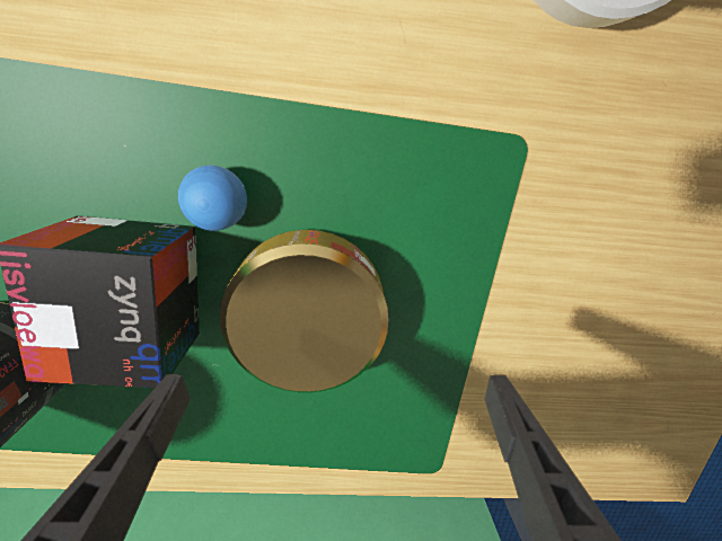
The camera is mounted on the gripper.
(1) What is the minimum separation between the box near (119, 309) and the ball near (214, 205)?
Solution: 0.008 m
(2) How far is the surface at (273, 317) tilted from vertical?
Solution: 90°
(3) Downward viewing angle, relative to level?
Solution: 69°
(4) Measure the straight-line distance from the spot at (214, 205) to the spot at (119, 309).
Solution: 0.060 m
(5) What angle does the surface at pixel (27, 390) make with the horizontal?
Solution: 90°
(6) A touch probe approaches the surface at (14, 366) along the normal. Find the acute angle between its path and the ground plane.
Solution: 0°
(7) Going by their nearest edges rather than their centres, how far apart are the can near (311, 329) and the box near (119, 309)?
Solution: 0.021 m
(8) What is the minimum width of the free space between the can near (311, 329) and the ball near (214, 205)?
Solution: 0.017 m
